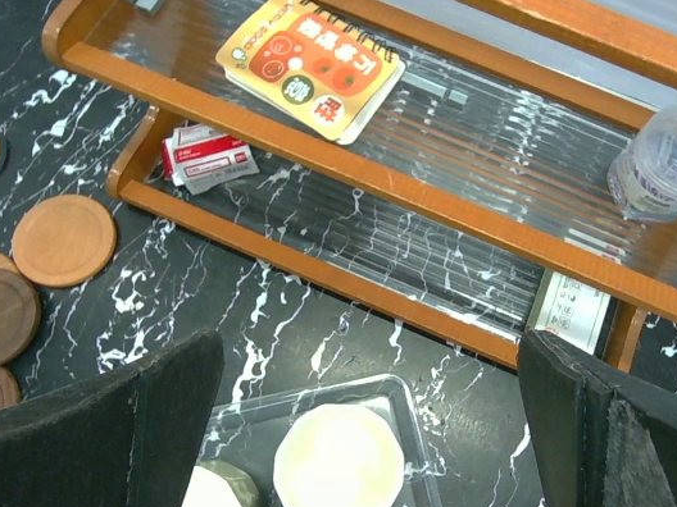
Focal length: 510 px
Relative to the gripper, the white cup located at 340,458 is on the left.
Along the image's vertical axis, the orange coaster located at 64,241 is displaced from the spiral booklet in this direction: down.
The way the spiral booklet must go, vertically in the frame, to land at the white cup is down.
